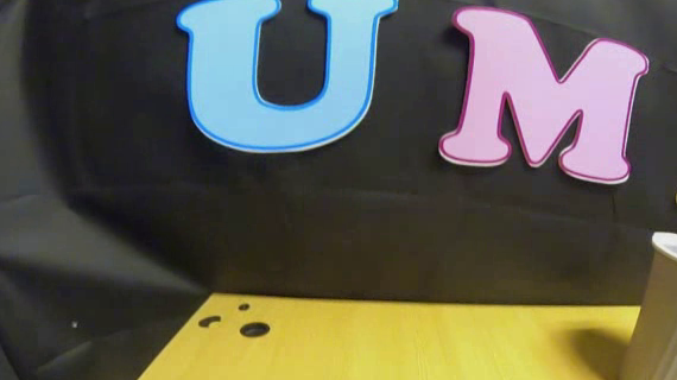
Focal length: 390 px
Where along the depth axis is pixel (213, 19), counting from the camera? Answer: Approx. 19.5 in
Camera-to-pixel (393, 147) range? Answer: Approx. 21.7 in
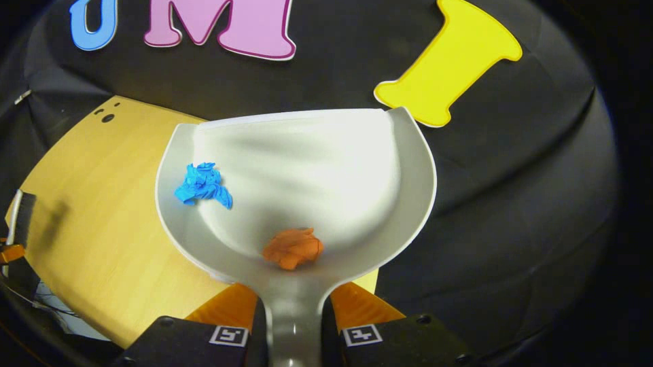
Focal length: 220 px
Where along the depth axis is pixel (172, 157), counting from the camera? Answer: Approx. 5.8 in
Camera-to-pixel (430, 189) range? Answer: Approx. 5.1 in
